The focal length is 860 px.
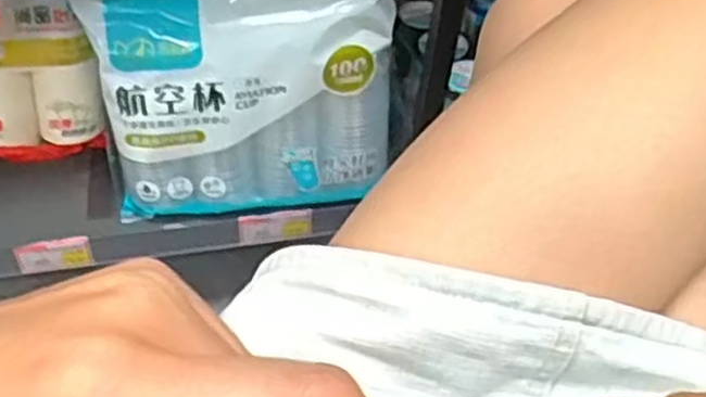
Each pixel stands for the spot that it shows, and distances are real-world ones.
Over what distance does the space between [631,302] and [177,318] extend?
29.9cm

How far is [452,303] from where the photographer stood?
0.38 meters

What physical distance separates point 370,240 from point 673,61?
149 mm

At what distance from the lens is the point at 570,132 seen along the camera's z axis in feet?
1.28

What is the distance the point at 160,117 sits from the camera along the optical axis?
0.77m

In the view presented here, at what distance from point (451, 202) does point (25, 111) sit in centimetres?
60.0

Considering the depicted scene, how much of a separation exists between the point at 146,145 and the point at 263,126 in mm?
111

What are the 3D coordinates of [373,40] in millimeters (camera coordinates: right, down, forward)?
(15, -136, 763)

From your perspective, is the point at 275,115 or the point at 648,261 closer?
the point at 648,261

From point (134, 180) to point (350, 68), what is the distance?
232mm

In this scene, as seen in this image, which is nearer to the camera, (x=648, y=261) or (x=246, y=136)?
(x=648, y=261)

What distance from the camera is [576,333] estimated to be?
382mm

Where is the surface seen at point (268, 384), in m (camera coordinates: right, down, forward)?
(-0.014, 0.030, 0.137)

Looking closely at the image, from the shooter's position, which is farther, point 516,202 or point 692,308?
point 692,308

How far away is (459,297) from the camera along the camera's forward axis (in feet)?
1.25

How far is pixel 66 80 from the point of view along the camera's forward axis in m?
0.84

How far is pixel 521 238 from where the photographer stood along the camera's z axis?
389 millimetres

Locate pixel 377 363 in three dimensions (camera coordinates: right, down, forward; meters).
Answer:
(0.010, 0.074, 0.382)

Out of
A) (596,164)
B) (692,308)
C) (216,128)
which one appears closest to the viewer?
(596,164)

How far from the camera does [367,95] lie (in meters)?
0.80

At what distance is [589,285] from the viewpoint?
0.40 m

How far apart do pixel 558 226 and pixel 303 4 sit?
417 mm

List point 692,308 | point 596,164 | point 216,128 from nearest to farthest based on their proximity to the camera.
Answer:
point 596,164
point 692,308
point 216,128
